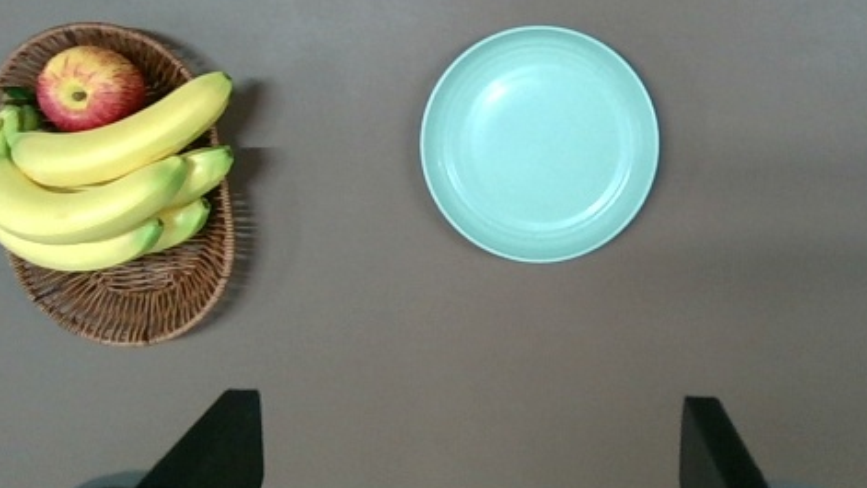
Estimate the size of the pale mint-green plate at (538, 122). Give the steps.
Physical span ≈ 19.9 cm
Edge pixels: (420, 144), (658, 144)
Apparent span = 658 - 420 = 238 px
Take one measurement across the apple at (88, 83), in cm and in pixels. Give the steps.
Physical span ≈ 6.3 cm
Edge pixels: (76, 47), (102, 124)
Apparent span = √((102 - 76)² + (124 - 47)²) = 81 px
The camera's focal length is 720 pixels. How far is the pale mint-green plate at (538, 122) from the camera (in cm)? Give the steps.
Depth = focal length × physical span / apparent span = 720 × 19.9 / 238 = 60.2 cm
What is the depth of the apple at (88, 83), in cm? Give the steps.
Depth = focal length × physical span / apparent span = 720 × 6.3 / 81 = 56.0 cm
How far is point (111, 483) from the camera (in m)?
0.678
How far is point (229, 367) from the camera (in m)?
0.658
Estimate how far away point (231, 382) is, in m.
0.660
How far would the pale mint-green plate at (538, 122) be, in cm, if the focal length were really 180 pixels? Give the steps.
Depth = focal length × physical span / apparent span = 180 × 19.9 / 238 = 15.1 cm
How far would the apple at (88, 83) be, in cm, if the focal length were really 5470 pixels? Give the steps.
Depth = focal length × physical span / apparent span = 5470 × 6.3 / 81 = 425.4 cm
